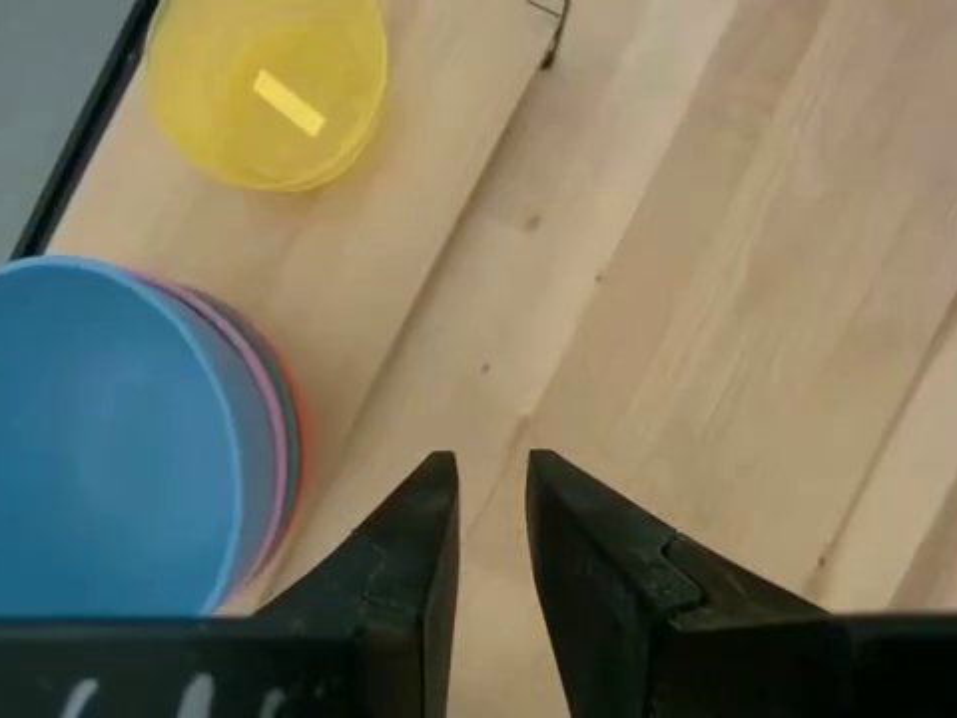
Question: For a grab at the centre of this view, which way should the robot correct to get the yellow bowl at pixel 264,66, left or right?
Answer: left

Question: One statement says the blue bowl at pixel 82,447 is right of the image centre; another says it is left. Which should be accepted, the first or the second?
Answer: the second

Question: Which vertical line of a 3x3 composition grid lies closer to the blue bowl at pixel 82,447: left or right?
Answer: left

